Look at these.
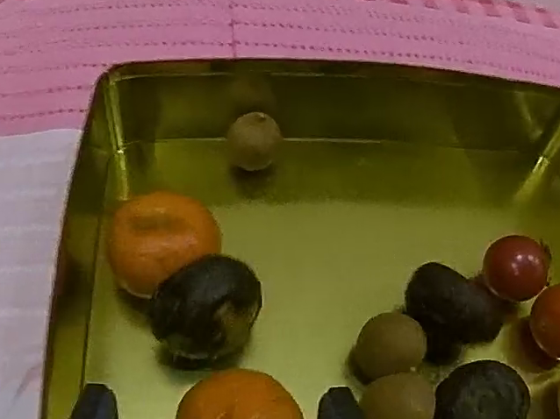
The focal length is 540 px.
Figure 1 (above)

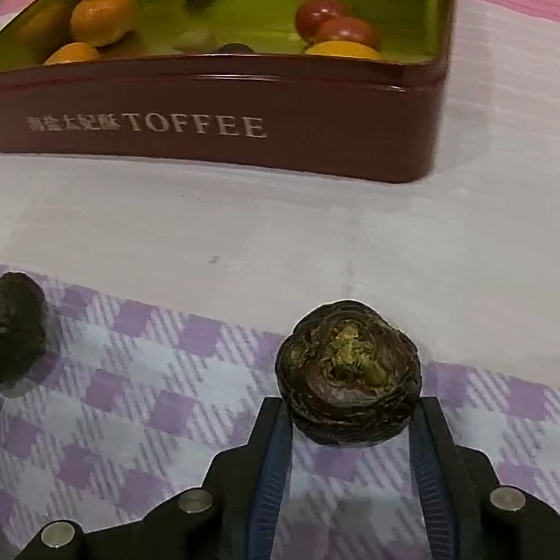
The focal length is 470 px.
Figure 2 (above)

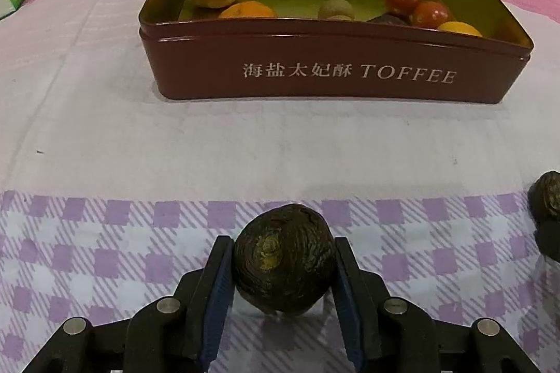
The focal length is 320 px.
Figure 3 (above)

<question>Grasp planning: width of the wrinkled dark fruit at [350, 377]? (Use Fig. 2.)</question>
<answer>3.8 centimetres</answer>
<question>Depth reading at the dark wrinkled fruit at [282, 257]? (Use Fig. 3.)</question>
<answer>10.0 centimetres</answer>
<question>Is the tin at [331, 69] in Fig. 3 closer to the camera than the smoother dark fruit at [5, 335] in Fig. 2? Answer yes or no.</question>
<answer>no</answer>
